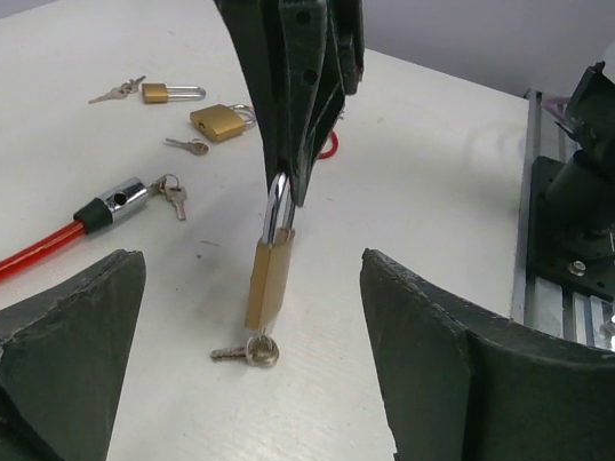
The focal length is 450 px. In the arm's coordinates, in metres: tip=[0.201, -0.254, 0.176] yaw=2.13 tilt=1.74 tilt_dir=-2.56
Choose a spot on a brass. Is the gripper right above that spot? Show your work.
Brass: pixel (270, 270)
Spot straight below the gripper: (220, 449)
Error right in the image ≈ 0.019 m
Error up in the image ≈ 0.072 m
Image right, in the arm's axes = (cos(yaw), sin(yaw)) = (cos(2.13), sin(2.13)) = (-0.531, 0.848)
Image up, in the arm's axes = (-sin(yaw), cos(yaw)) = (-0.848, -0.531)
Move = error right × image right + error up × image up = 0.019 × (-0.531, 0.848) + 0.072 × (-0.848, -0.531) = (-0.071, -0.022) m
New position = tip + move = (0.201, -0.254) + (-0.071, -0.022) = (0.130, -0.276) m
Distance to move = √((-0.071)² + (-0.022)²) = 0.074 m
Lined up (within 0.02 m)? 0.074 ≥ 0.02, so no
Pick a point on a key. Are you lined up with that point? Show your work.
Key: pixel (194, 146)
Spot straight below the gripper: (220, 449)
Error right in the image ≈ -0.046 m
Error up in the image ≈ 0.280 m
Image right, in the arm's axes = (cos(yaw), sin(yaw)) = (cos(2.13), sin(2.13)) = (-0.531, 0.848)
Image up, in the arm's axes = (-sin(yaw), cos(yaw)) = (-0.848, -0.531)
Move = error right × image right + error up × image up = -0.046 × (-0.531, 0.848) + 0.280 × (-0.848, -0.531) = (-0.213, -0.188) m
New position = tip + move = (0.201, -0.254) + (-0.213, -0.188) = (-0.012, -0.442) m
Distance to move = √((-0.213)² + (-0.188)²) = 0.284 m
Lined up (within 0.02 m)? 0.284 ≥ 0.02, so no
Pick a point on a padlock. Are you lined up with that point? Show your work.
Padlock: pixel (220, 121)
Spot straight below the gripper: (220, 449)
Error right in the image ≈ -0.024 m
Error up in the image ≈ 0.311 m
Image right, in the arm's axes = (cos(yaw), sin(yaw)) = (cos(2.13), sin(2.13)) = (-0.531, 0.848)
Image up, in the arm's axes = (-sin(yaw), cos(yaw)) = (-0.848, -0.531)
Move = error right × image right + error up × image up = -0.024 × (-0.531, 0.848) + 0.311 × (-0.848, -0.531) = (-0.251, -0.185) m
New position = tip + move = (0.201, -0.254) + (-0.251, -0.185) = (-0.050, -0.439) m
Distance to move = √((-0.251)² + (-0.185)²) = 0.312 m
Lined up (within 0.02 m)? 0.312 ≥ 0.02, so no
